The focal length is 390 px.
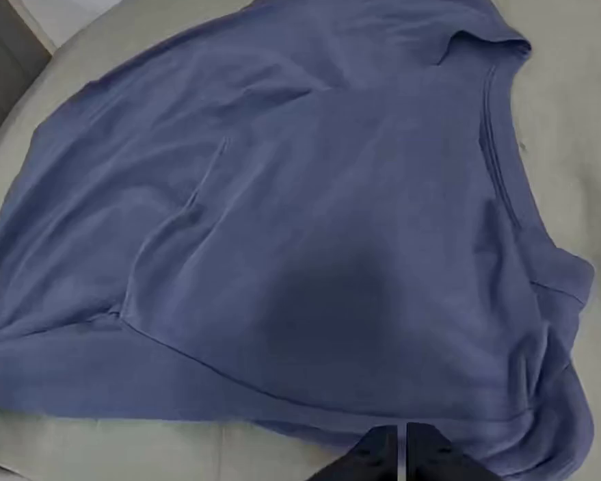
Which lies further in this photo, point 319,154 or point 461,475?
point 319,154

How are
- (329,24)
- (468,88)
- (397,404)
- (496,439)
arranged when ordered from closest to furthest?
(496,439), (397,404), (468,88), (329,24)

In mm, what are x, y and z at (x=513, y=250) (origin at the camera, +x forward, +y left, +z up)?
(157, -95, -3)

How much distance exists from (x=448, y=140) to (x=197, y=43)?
0.34 metres

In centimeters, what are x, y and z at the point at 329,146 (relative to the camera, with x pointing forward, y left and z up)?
(23.4, -1.7, 5.8)

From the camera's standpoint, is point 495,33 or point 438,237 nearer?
point 438,237

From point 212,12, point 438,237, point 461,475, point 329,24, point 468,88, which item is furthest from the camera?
point 212,12

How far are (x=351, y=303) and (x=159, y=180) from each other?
0.20 m

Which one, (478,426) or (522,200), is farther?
(522,200)

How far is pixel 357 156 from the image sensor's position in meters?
0.22

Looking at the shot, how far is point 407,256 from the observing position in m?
0.17

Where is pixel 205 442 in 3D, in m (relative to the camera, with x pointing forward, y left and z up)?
(0.191, 0.056, -0.106)

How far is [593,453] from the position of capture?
0.10m

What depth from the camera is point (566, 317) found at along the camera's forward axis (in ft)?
0.43

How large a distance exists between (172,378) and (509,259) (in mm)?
188

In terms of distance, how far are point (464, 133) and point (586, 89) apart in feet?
0.31

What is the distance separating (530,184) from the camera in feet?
0.56

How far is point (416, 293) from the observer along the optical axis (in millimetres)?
166

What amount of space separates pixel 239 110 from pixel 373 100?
0.11m

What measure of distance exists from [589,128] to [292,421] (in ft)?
0.74

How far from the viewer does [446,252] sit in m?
0.17

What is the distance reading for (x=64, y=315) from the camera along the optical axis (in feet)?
0.90

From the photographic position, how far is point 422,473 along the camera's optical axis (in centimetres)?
7.3
